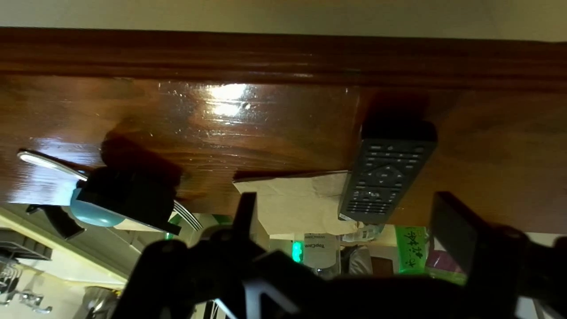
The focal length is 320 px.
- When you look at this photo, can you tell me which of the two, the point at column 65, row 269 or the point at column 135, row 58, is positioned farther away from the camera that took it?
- The point at column 65, row 269.
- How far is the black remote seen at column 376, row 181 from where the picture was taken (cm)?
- 28.4 centimeters.
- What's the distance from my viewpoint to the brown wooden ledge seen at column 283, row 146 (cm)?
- 29.6 centimeters.
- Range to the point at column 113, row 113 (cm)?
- 27.2 centimeters.
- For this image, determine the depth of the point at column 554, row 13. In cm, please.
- 20.7 centimeters.
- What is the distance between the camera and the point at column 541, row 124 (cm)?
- 24.5 centimeters.
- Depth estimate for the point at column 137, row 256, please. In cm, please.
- 170.6 centimeters.
